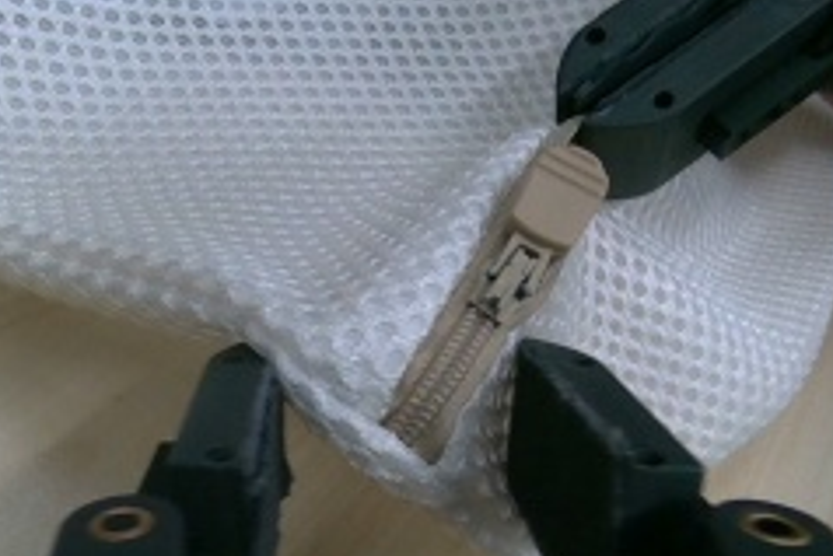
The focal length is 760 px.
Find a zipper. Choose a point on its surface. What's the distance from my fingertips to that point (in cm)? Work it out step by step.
Where the fingertips would meet: at (397, 404), depth: about 11.4 cm
Zipper: at (558, 197), depth: about 9.9 cm
Ahead = object depth - fingertip depth = 9.9 - 11.4 = -1.5 cm
Right of the fingertips: about 2.0 cm
Down from the fingertips: about -2.8 cm
Distance = sqrt(ahead^2 + right^2 + down^2) = sqrt((-1.5)^2 + 2.0^2 + (-2.8)^2) = 3.8 cm
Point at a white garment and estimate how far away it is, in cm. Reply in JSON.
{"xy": [201, 127], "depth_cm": 16.3}
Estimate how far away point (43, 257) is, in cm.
11.7
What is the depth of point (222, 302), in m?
0.101
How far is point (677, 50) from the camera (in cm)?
11.9
